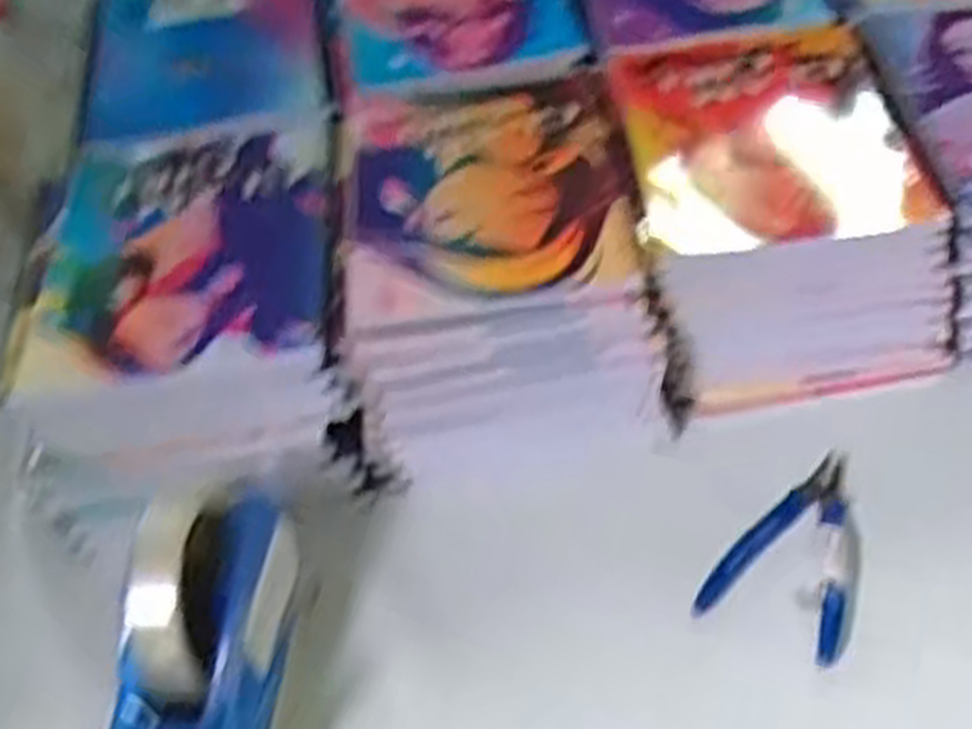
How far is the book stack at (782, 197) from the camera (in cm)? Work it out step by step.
Endpoints: (750, 35), (828, 395)
Physical size: about 21.7 cm
Size in the image = sqrt((828 - 750)^2 + (395 - 35)^2) = 368 px
Focal length: about 1200 px
Depth = focal length * physical size / size in the image = 1200 * 21.7 / 368 = 70.8 cm
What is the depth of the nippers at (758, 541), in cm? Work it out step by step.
Endpoints: (842, 454), (695, 616)
Physical size: about 11.0 cm
Size in the image = sqrt((842 - 695)^2 + (616 - 454)^2) = 219 px
Depth = focal length * physical size / size in the image = 1200 * 11.0 / 219 = 60.3 cm
